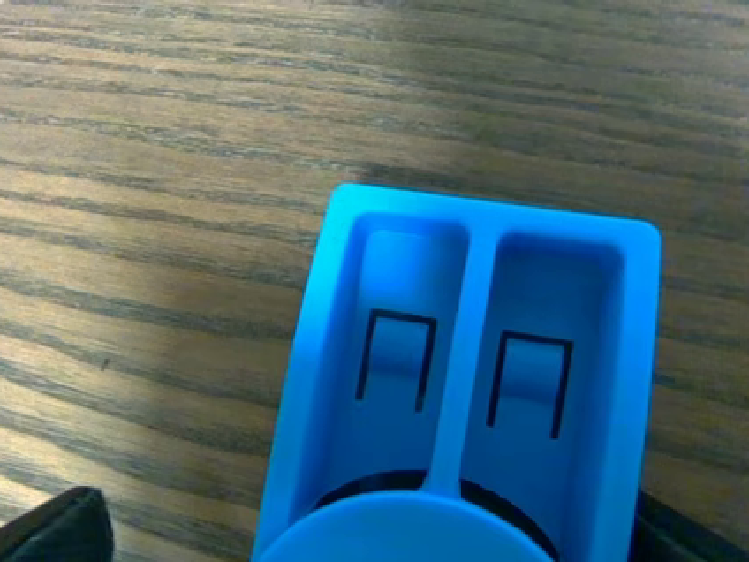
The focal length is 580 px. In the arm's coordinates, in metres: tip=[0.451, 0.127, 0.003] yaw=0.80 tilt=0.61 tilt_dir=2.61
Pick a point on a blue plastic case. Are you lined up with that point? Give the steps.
Blue plastic case: pixel (456, 462)
Going straight down, the gripper lands at: (347, 522)
Offset right in the picture ≈ 0.018 m
Offset up in the picture ≈ 0.012 m
Picture right, in the arm's axes = (cos(yaw), sin(yaw)) = (cos(0.80), sin(0.80)) = (0.697, 0.717)
Picture up, in the arm's axes = (-sin(yaw), cos(yaw)) = (-0.717, 0.697)
Move = offset right * picture right + offset up * picture up = 0.018 * (0.697, 0.717) + 0.012 * (-0.717, 0.697) = (0.004, 0.021) m
Goal = tip + move = (0.451, 0.127) + (0.004, 0.021) = (0.455, 0.148) m
Length of the move = sqrt(0.004^2 + 0.021^2) = 0.021 m
Lined up (within 0.02 m)? 0.021 >= 0.02, so no
